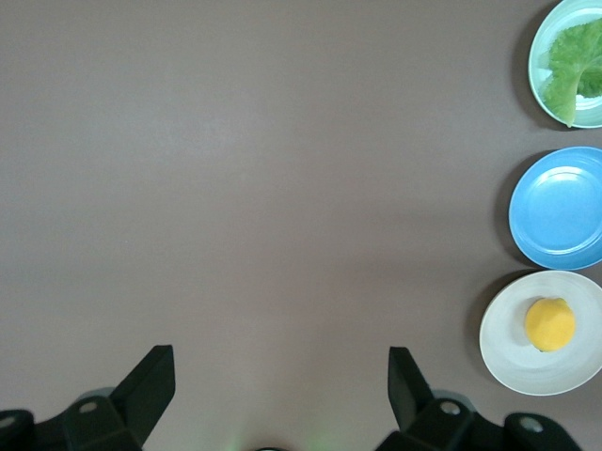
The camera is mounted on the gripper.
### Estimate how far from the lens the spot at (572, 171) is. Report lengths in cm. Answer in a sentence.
The scene depth at the spot at (572, 171) is 57.9 centimeters.

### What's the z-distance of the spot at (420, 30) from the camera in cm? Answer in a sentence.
Relative to the camera, the spot at (420, 30) sits at a depth of 55.4 centimeters.

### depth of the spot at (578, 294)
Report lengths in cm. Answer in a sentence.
Relative to the camera, the spot at (578, 294) sits at a depth of 61.2 centimeters.

